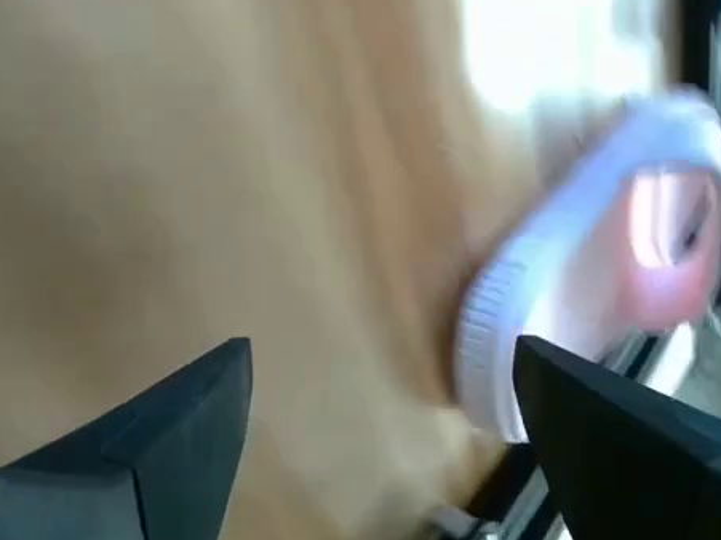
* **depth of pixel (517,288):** 21.1 centimeters
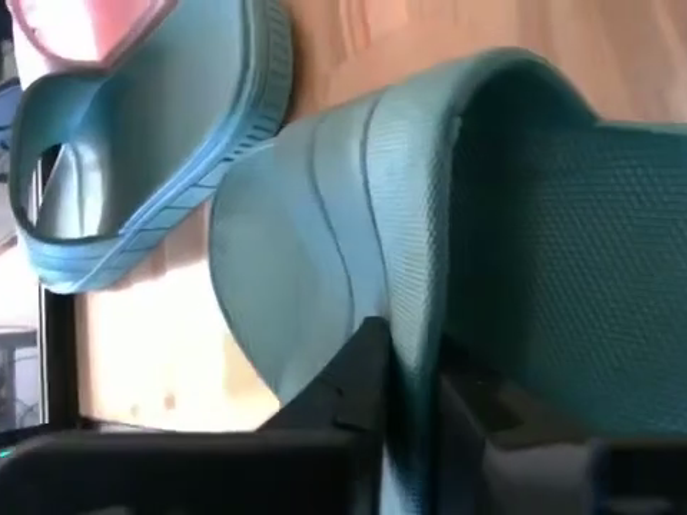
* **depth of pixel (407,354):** 8.6 centimeters
